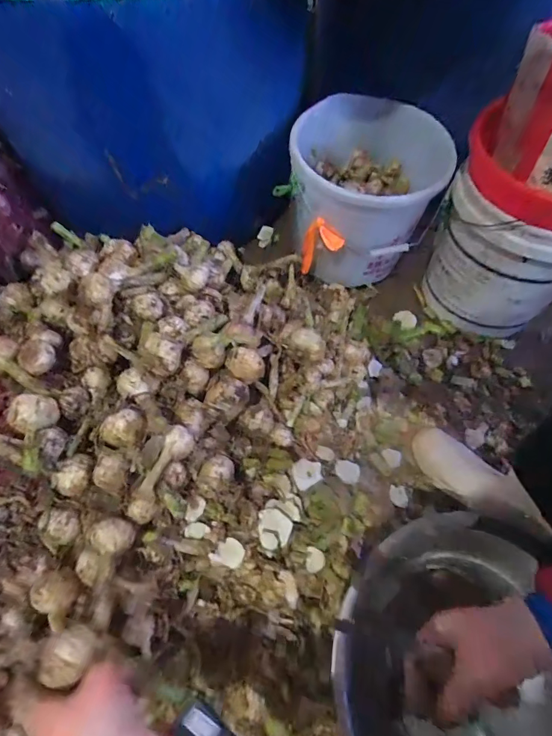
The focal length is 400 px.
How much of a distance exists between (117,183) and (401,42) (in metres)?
0.612

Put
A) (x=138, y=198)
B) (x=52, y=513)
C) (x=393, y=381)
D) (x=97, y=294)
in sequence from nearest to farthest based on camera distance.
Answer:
(x=52, y=513) < (x=97, y=294) < (x=393, y=381) < (x=138, y=198)

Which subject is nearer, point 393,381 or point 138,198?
point 393,381

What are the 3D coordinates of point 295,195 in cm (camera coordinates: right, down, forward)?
(3.2, -29.2, 67.4)

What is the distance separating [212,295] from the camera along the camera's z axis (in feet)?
2.115

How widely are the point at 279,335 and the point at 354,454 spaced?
0.217m

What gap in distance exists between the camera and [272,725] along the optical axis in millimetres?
462

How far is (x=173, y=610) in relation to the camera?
49.3cm

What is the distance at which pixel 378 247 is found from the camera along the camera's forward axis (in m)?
0.701

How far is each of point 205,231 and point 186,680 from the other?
89.5 cm

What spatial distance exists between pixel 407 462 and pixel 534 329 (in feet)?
1.407

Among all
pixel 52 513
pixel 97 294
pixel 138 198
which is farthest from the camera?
pixel 138 198

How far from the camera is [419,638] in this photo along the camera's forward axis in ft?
1.228

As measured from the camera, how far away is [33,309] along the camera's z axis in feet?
1.923

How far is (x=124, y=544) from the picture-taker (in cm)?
45.5

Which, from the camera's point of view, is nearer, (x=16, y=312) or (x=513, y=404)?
(x=16, y=312)

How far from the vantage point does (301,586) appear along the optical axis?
49.2 cm

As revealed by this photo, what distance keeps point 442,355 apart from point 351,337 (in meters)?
0.188

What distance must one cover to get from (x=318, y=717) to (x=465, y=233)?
70.2cm

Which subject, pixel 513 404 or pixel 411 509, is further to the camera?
pixel 513 404

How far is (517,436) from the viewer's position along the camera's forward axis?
67.5 cm

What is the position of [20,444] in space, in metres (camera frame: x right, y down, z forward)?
(-0.295, 0.089, 0.456)

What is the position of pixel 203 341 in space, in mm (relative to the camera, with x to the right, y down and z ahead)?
(-93, -33, 508)
